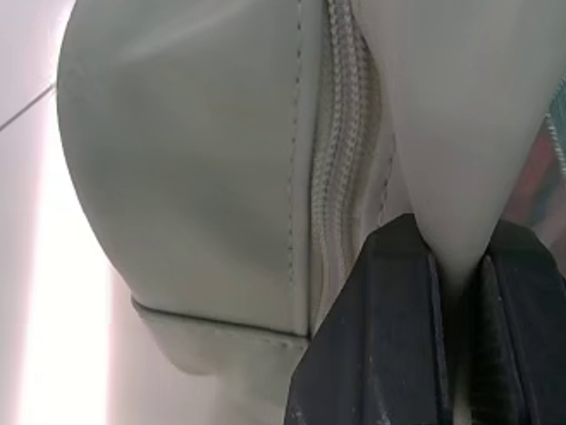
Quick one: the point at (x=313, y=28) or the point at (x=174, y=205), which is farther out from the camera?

The point at (x=174, y=205), it's more distant.

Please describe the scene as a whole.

A pale grey item resembling a bag or pouch, with stitched seams and a zipper, fills much of the view. The dark jaws of a gripper at the lower right are holding a fold of its smooth material. A light surface with a bright glare lies along the left side, and a small patch of reddish and teal colours is visible at the right edge.

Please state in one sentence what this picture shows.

The picture shows a close-up of a pale grey, smooth-surfaced item with stitched seams and a zipper, part of which is pinched between the dark jaws of a gripper.

